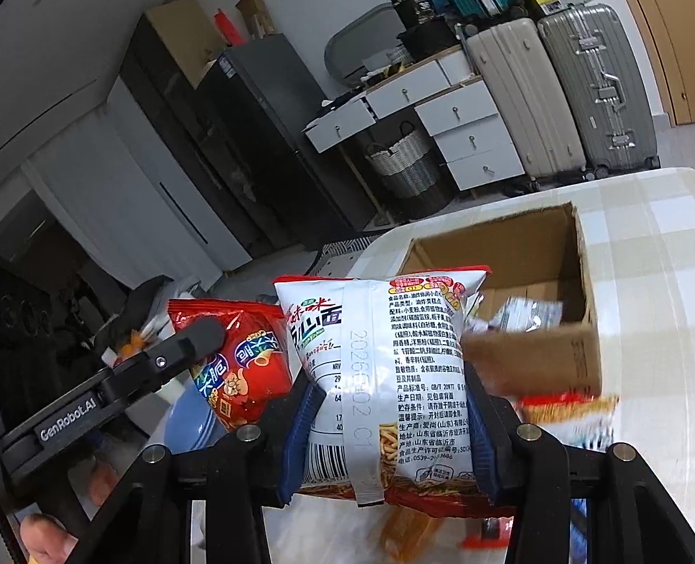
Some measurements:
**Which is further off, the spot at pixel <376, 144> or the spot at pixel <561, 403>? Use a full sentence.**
Comparing the spot at pixel <376, 144> with the spot at pixel <561, 403>, the object at greater depth is the spot at pixel <376, 144>.

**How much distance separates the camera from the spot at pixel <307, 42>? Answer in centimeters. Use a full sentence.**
The depth of the spot at pixel <307, 42> is 207.7cm.

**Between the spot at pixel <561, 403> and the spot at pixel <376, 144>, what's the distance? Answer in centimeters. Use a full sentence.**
The segment joining the spot at pixel <561, 403> and the spot at pixel <376, 144> has a length of 211.0cm.

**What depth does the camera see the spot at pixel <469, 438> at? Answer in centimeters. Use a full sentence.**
The distance between the lens and the spot at pixel <469, 438> is 8.7cm.

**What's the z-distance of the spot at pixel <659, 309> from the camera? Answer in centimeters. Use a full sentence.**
Seen from the camera, the spot at pixel <659, 309> lies at a depth of 23.6cm.

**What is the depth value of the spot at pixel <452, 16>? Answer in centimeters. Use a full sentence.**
The camera sees the spot at pixel <452, 16> at a depth of 121.8cm.

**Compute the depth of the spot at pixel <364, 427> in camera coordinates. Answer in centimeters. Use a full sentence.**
The spot at pixel <364, 427> lies at roughly 9.1cm from the camera.

